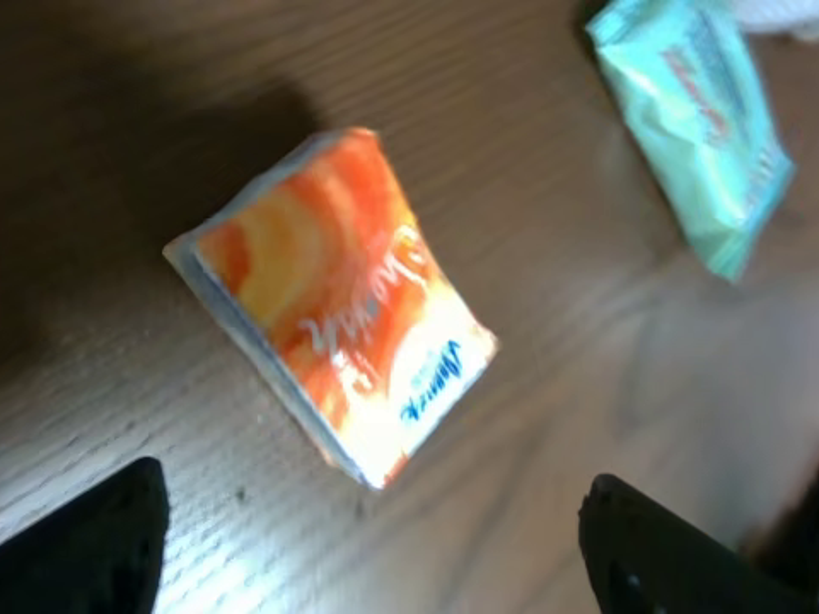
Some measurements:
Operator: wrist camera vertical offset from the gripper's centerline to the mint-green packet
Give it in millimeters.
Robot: Up by 61 millimeters.
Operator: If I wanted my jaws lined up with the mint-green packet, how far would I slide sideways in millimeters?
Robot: Right by 118 millimeters.
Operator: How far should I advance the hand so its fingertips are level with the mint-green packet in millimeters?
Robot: ~157 millimeters.
